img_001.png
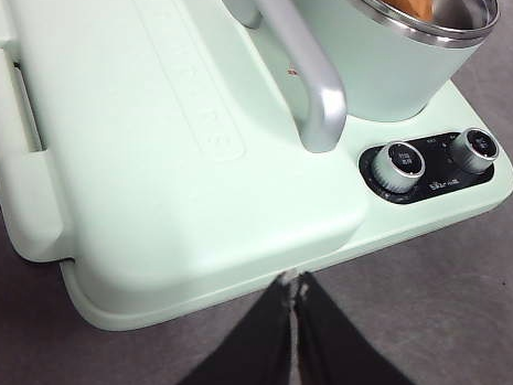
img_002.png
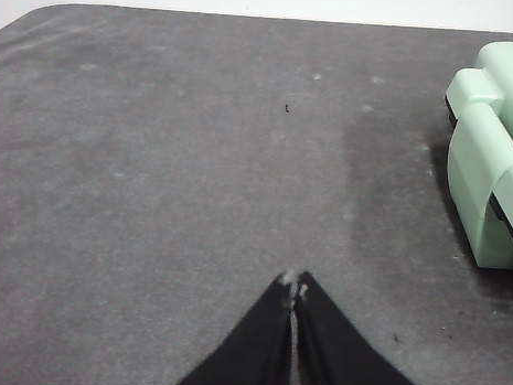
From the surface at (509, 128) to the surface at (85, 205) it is 0.270 m.
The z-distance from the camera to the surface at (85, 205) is 0.337 m.
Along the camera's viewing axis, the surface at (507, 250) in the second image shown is 0.269 m out.
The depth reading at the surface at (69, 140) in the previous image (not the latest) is 0.257 m.
